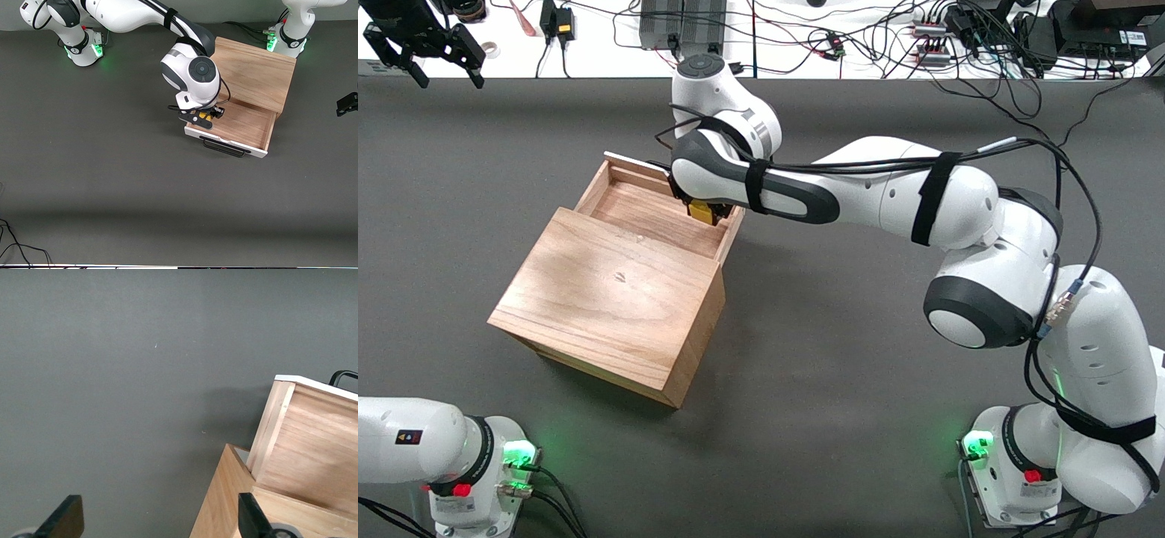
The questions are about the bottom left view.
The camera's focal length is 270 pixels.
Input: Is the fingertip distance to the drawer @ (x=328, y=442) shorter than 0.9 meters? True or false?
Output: True.
